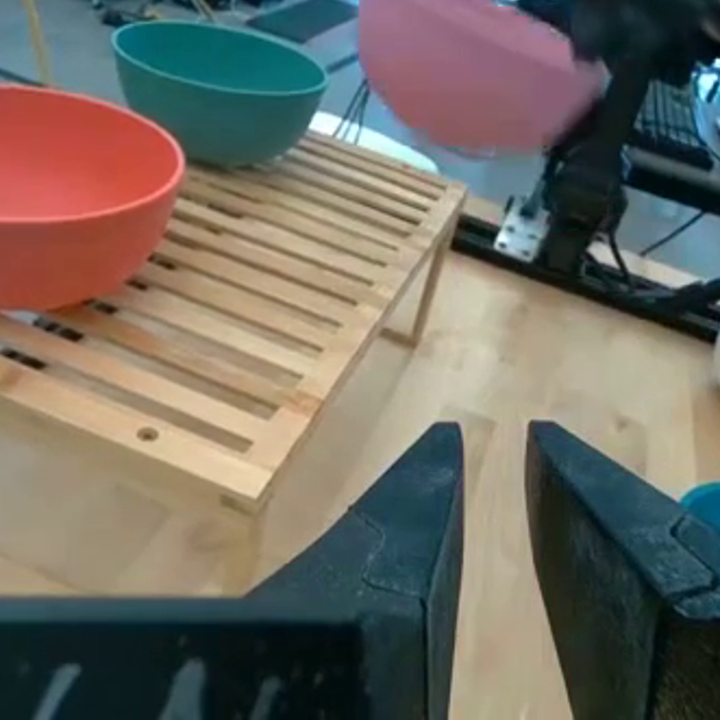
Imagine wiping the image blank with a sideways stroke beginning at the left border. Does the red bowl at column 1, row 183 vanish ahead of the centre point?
yes
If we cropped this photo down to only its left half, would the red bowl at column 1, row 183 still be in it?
yes
